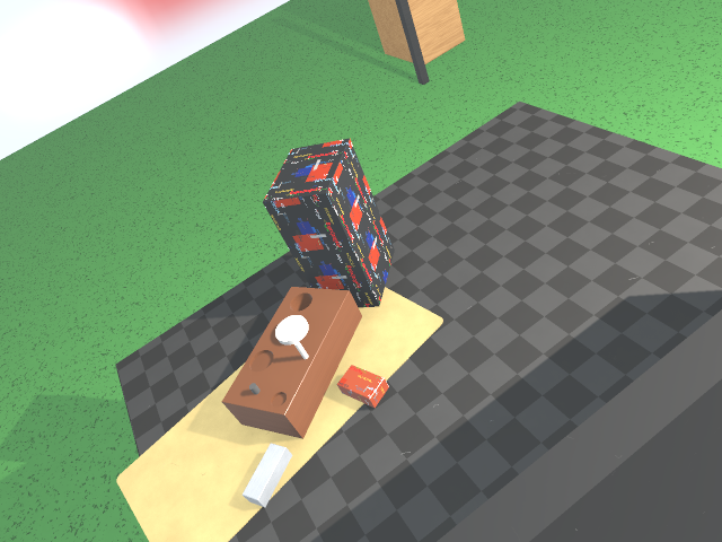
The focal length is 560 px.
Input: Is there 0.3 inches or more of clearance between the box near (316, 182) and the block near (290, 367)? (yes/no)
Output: no
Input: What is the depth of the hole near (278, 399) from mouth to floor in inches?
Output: approx. 0.2 inches
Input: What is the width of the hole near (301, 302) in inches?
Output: approx. 1.5 inches
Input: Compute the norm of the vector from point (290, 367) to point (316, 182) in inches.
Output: approx. 10.1 inches
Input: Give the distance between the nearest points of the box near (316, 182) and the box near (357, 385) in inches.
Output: approx. 5.0 inches
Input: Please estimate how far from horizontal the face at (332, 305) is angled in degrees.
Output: approx. 0°
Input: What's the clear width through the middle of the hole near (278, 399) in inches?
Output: approx. 0.9 inches
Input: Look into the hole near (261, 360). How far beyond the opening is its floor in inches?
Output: approx. 0.2 inches
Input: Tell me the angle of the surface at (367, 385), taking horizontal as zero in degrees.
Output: approx. 0°
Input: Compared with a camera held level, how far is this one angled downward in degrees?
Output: approx. 40°
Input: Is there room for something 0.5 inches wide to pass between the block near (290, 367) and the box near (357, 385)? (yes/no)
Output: yes
